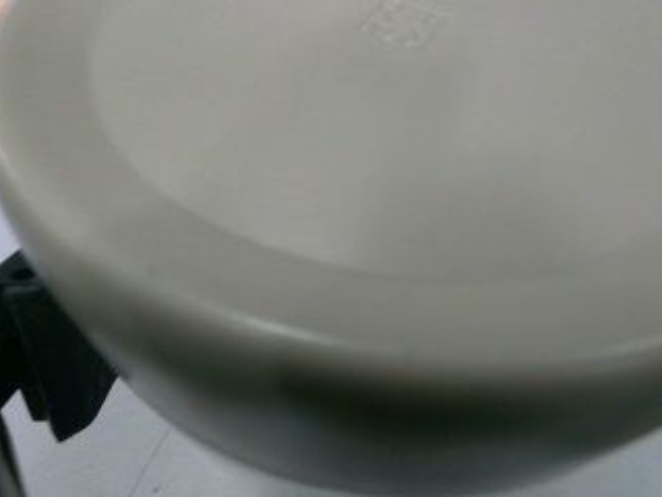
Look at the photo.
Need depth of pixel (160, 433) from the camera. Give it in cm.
18.7 centimeters
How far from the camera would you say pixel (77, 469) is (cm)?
18.0 centimeters
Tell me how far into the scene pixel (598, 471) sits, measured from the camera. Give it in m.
0.182 meters
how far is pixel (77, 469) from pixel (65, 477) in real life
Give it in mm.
5 millimeters
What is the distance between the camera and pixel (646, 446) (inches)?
7.4 inches
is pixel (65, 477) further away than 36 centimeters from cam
no
